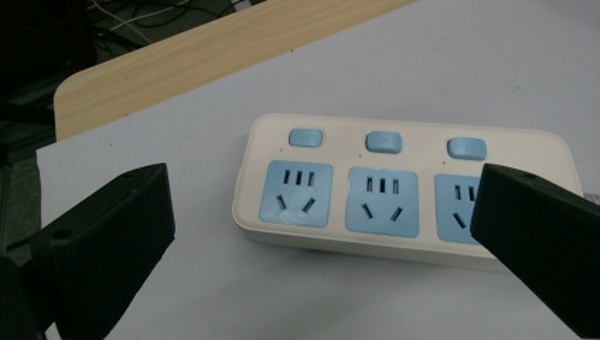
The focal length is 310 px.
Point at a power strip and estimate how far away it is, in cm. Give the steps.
Location: (355, 186)
Opposite edges: (403, 258), (412, 123)
Size in the image = √((412 − 403)² + (258 − 123)²) = 135 px
Physical size ≈ 7.1 cm
Depth = focal length × physical size / size in the image = 310 × 7.1 / 135 = 16.3 cm
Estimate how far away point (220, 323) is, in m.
0.157
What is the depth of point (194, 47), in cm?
28.5
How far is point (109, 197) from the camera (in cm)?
7.1
